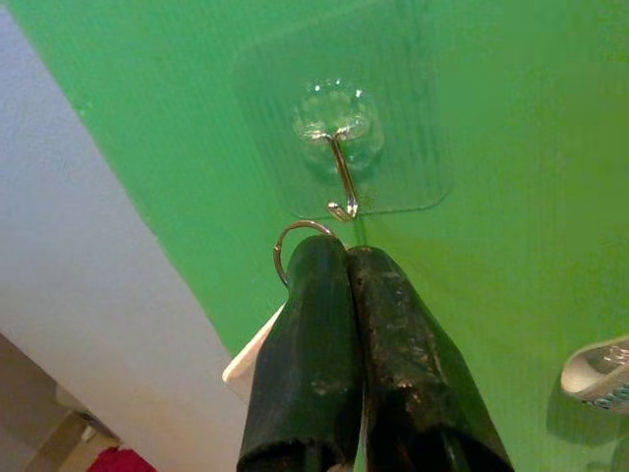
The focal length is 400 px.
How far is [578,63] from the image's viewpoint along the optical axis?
0.087 m

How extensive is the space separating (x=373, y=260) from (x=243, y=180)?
72 mm

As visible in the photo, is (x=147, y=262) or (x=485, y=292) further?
(x=147, y=262)

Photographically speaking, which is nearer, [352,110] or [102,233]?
[352,110]

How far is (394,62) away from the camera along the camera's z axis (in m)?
0.100

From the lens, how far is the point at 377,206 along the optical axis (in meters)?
0.125

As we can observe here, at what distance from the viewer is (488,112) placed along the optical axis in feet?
0.325

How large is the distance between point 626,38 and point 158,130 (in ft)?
0.459

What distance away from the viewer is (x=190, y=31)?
118mm

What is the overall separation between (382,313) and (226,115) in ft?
0.302

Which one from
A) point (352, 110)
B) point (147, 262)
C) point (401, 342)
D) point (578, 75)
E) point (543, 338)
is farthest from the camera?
point (147, 262)

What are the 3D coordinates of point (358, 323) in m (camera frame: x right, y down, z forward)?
(0.008, 0.016, 0.069)

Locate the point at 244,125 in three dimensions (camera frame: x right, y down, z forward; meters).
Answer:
(-0.023, -0.034, 0.130)

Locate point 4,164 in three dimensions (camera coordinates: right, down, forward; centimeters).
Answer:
(-17.1, -3.6, 21.7)

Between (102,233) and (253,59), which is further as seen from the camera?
(102,233)

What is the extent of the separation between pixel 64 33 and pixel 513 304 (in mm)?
179

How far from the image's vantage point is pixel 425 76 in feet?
0.327

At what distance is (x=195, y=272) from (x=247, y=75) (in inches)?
4.40

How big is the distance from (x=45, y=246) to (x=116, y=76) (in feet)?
0.560

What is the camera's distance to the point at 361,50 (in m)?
0.101

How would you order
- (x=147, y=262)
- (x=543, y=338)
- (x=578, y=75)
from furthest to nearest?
(x=147, y=262) > (x=543, y=338) > (x=578, y=75)

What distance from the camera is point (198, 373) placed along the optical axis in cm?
29.0

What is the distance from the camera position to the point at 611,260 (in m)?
0.109
